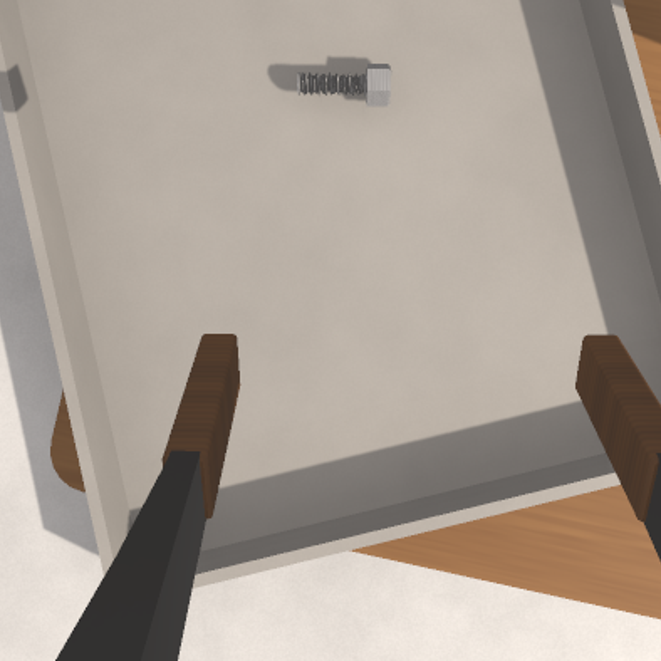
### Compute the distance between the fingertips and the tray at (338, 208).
~5.6 inches

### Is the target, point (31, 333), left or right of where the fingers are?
left

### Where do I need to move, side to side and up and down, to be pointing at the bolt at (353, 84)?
0.3 inches to the left and 0.3 inches up

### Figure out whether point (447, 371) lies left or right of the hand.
right

